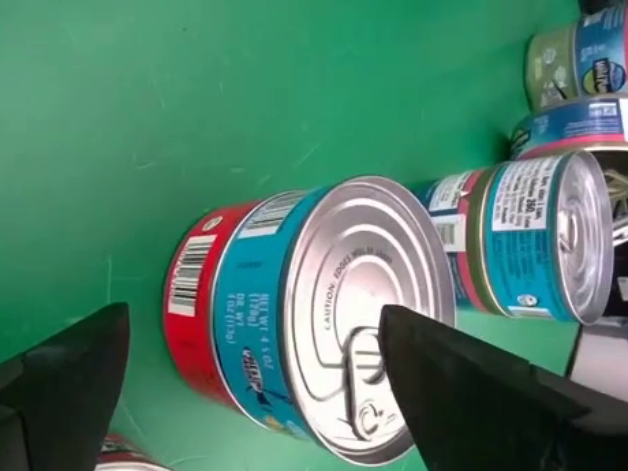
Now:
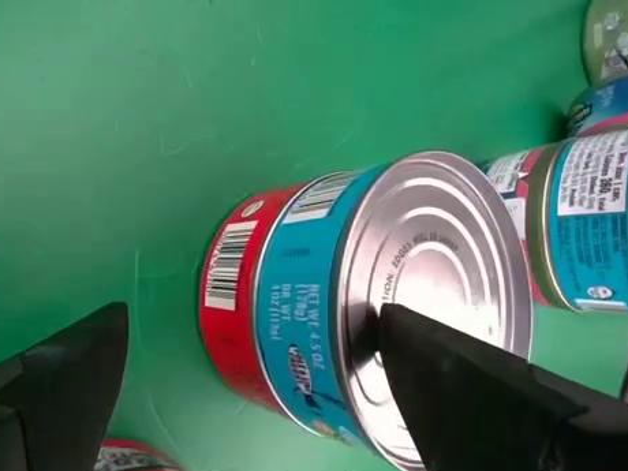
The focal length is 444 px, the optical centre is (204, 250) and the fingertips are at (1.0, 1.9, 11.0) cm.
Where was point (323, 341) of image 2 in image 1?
[272, 344]
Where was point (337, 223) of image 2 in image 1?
[285, 239]
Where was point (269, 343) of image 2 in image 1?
[225, 346]
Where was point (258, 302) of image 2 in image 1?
[215, 309]
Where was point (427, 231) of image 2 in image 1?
[365, 246]
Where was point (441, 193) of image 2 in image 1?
[378, 212]
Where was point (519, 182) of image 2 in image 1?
[461, 200]
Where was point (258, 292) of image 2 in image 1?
[215, 301]
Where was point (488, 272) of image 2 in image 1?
[418, 283]
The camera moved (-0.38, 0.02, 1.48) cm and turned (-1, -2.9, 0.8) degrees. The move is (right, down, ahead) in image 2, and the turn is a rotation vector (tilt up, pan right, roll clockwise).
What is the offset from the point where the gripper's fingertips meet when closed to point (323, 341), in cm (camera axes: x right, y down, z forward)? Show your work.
In image 1: (272, 344)
Lens distortion: small
Corrected for the turn = (272, 344) rotated by (1, 2.9, -0.8) degrees = (296, 336)
Shift in x = 296 − 323 = -27 px
Pixels from centre = 296 − 204 = 92 px
Depth = (focal length × move right − pixels from centre × move ahead) / shift = (444 × (-0.38) − 92 × 1.48) / (-27) = (-168.72 − 136.16) / (-27) = -304.88 / (-27) = 11.3 cm
Right of the camera = (x − centre x) × depth / focal length = (323 − 204) × 11.3 / 444 = 3.0 cm
Down from the camera = (y − centre y) × depth / focal length = (341 − 250) × 11.3 / 444 = 2.3 cm
From the fingertips = (right, down, depth) − fingertips = (3.0, 2.3, 11.3) − (1.0, 1.9, 11.0) = (2.0, 0.4, 0.3) cm
Between the fingers? maybe
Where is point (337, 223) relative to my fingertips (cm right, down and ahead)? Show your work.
In image 1: (285, 239)
Lens distortion: small
Corrected for the turn = (285, 239) rotated by (1, 2.9, -0.8) degrees = (308, 230)
Shift in x = 308 − 337 = -29 px
Pixels from centre = 308 − 204 = 104 px
Depth = (focal length × move right − pixels from centre × move ahead) / shift = (444 × (-0.38) − 104 × 1.48) / (-29) = (-168.72 − 153.92) / (-29) = -322.64 / (-29) = 11.1 cm
Right of the camera = (x − centre x) × depth / focal length = (337 − 204) × 11.1 / 444 = 3.3 cm
Down from the camera = (y − centre y) × depth / focal length = (223 − 250) × 11.1 / 444 = -0.7 cm
From the fingertips = (right, down, depth) − fingertips = (3.3, -0.7, 11.1) − (1.0, 1.9, 11.0) = (2.3, -2.6, 0.1) cm
Between the fingers? no
